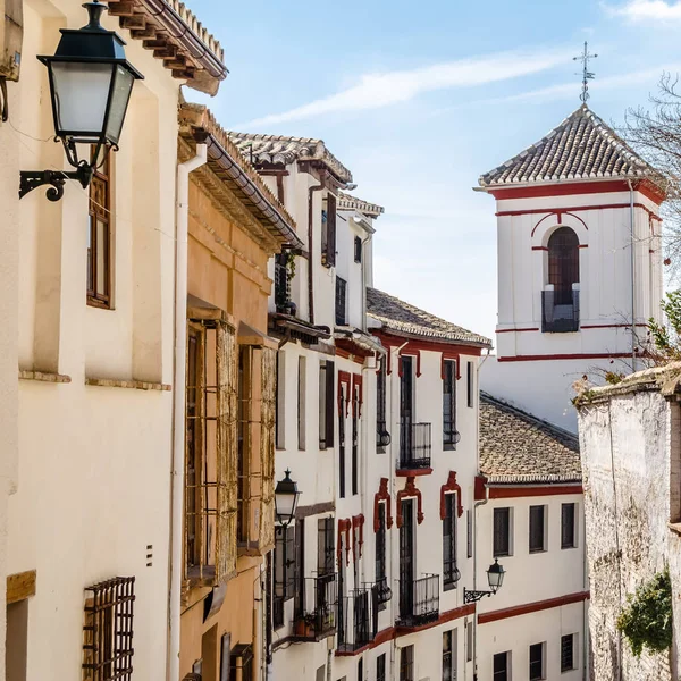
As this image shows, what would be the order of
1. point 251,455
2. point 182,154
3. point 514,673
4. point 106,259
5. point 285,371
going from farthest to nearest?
point 514,673 → point 285,371 → point 251,455 → point 182,154 → point 106,259

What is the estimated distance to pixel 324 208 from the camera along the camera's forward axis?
2394 centimetres

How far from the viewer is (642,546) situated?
19812 mm

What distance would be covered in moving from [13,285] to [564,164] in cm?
3371

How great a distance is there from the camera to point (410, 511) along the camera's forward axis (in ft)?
102

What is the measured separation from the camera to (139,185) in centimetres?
1033

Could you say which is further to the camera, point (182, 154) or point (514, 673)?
point (514, 673)

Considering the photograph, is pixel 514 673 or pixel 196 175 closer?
pixel 196 175

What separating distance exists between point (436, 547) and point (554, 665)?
6.50m

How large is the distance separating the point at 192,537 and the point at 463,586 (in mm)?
22020

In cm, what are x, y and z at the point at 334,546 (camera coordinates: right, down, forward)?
(-10, 331, 2425)

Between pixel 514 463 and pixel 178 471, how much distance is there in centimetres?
2544

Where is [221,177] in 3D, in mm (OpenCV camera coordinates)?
(-1043, -1432, 13273)

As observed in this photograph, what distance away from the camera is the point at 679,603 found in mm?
17109

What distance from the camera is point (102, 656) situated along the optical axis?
8945 mm

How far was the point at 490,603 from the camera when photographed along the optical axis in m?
34.6

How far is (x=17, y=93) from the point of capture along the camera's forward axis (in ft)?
21.7

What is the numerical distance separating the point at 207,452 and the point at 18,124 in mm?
5724

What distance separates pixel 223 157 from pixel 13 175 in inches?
239

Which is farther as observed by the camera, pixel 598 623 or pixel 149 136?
pixel 598 623

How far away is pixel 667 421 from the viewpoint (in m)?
17.8

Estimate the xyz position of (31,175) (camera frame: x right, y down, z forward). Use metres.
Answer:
(-1.44, -0.77, 7.01)

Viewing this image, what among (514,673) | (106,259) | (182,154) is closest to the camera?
(106,259)
